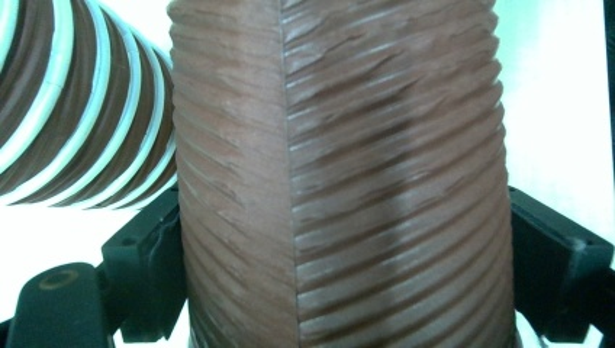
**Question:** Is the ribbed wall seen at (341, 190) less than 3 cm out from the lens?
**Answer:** No.

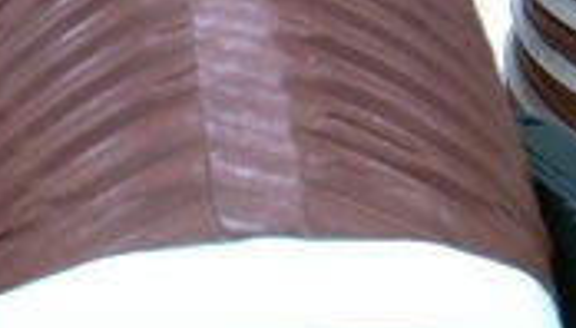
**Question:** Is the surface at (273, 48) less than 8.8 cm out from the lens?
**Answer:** Yes.

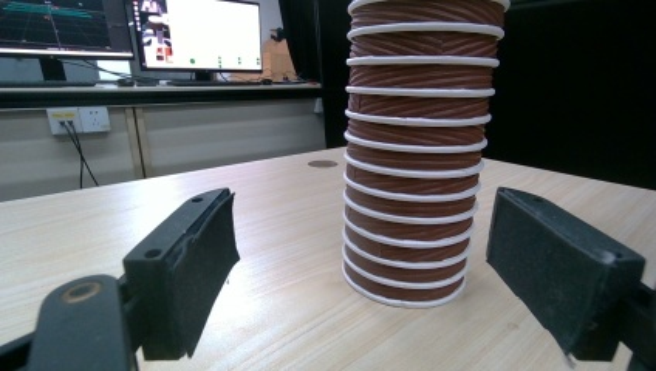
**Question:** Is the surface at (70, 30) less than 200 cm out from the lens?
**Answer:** Yes.

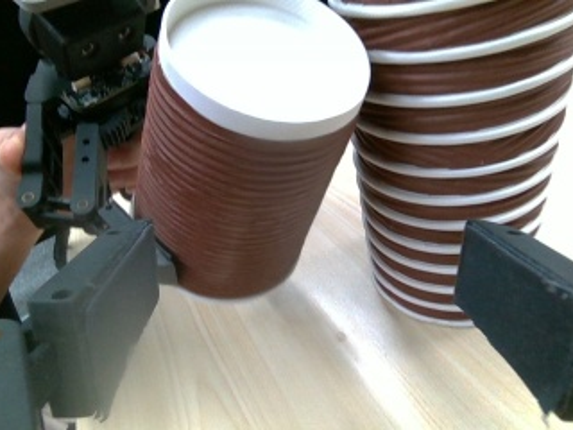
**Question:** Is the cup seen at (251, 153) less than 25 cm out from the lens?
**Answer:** Yes.

